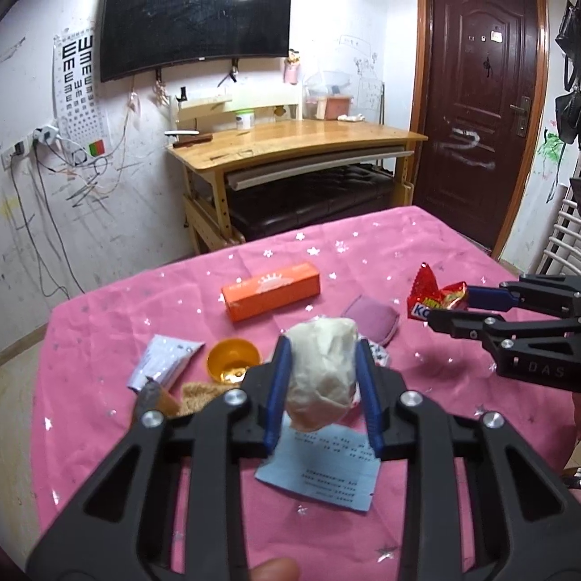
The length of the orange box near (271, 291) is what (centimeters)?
9.2 cm.
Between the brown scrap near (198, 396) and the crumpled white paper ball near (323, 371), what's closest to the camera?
The crumpled white paper ball.
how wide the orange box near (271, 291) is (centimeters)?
3.6 cm.
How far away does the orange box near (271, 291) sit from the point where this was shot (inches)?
9.6 in.
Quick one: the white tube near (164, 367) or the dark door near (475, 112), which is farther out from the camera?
The dark door.
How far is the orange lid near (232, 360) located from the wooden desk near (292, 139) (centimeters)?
93.4 cm.
